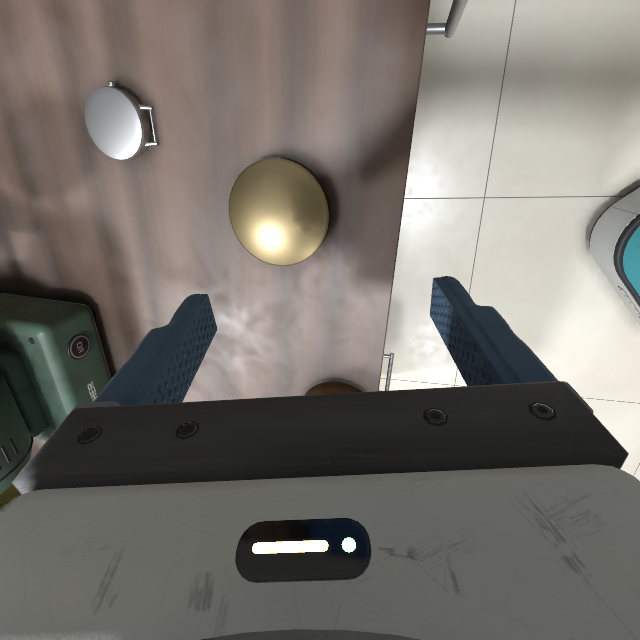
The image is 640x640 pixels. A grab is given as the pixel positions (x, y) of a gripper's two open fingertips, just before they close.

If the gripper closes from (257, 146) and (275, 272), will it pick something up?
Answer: Yes

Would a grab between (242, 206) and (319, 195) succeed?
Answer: No

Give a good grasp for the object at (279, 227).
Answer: [[248, 146], [311, 272]]

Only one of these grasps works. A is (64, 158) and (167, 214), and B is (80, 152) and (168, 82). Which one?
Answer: B

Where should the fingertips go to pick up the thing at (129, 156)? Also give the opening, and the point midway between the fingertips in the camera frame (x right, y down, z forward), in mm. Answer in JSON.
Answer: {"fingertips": [[114, 61], [131, 177]], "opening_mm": 67, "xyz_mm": [-130, -131, 232]}

